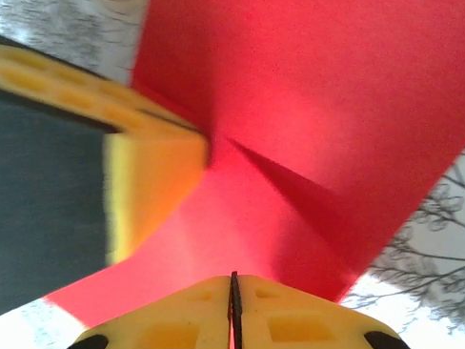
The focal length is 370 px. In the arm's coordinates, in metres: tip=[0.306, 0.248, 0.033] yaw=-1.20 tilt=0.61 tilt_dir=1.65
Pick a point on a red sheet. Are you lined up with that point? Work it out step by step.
Red sheet: pixel (339, 53)
Spot straight below the gripper: (276, 249)
Gap right in the picture ~ 0.017 m
Gap up in the picture ~ 0.057 m
Picture right, in the arm's axes = (cos(yaw), sin(yaw)) = (cos(-1.20), sin(-1.20)) = (0.362, -0.932)
Picture up, in the arm's axes = (-sin(yaw), cos(yaw)) = (0.932, 0.362)
Move = gap right * picture right + gap up * picture up = 0.017 * (0.362, -0.932) + 0.057 * (0.932, 0.362) = (0.059, 0.005) m
Goal = tip + move = (0.306, 0.248) + (0.059, 0.005) = (0.365, 0.253) m
Length of the move = sqrt(0.059**2 + 0.005**2) = 0.059 m
Lined up (within 0.02 m)? 0.059 >= 0.02, so no
